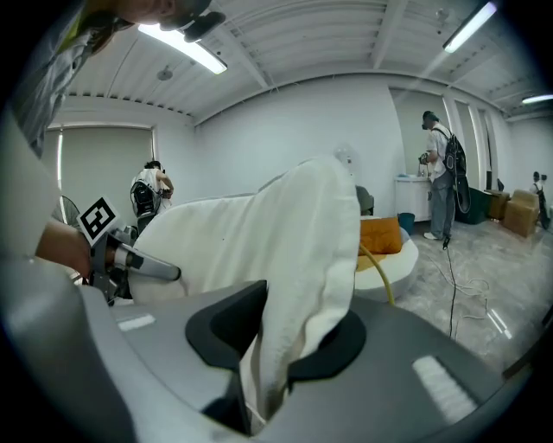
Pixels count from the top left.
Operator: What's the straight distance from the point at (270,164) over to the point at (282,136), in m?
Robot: 0.56 m
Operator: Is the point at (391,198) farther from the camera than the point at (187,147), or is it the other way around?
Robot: the point at (187,147)
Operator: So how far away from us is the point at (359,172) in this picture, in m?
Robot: 1.88 m
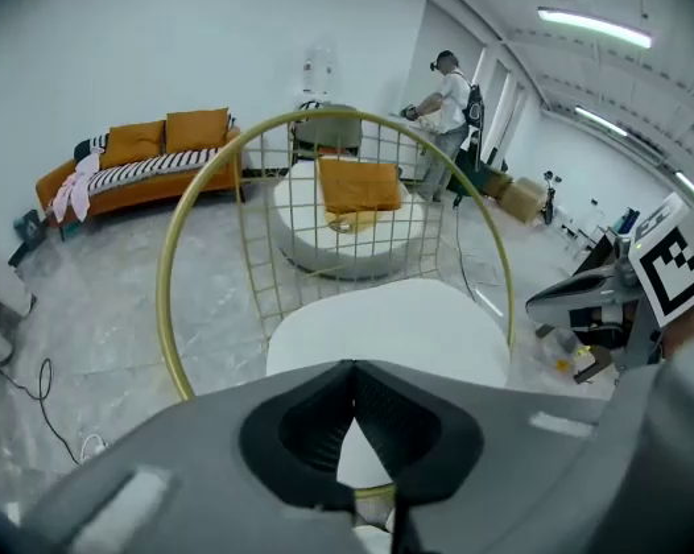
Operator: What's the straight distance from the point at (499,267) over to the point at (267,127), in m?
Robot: 1.85 m
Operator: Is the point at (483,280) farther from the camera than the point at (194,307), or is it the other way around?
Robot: the point at (483,280)
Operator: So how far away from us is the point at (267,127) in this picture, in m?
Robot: 0.20 m
